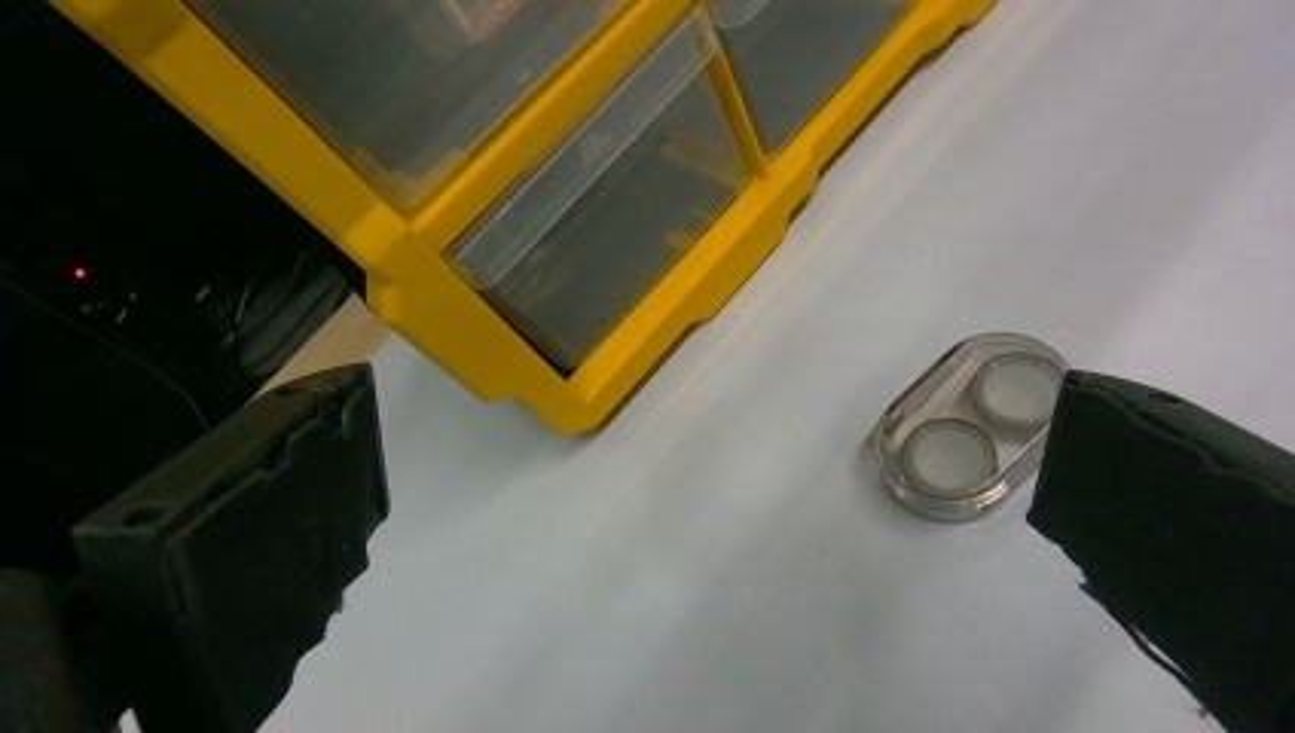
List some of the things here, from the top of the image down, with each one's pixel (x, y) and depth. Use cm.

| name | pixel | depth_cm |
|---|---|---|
| clear plastic case | [786, 56] | 25.7 |
| clear plastic case | [404, 90] | 17.5 |
| yellow drawer organizer | [542, 200] | 20.9 |
| clear plastic case | [575, 242] | 23.6 |
| clear plastic case | [975, 423] | 20.0 |

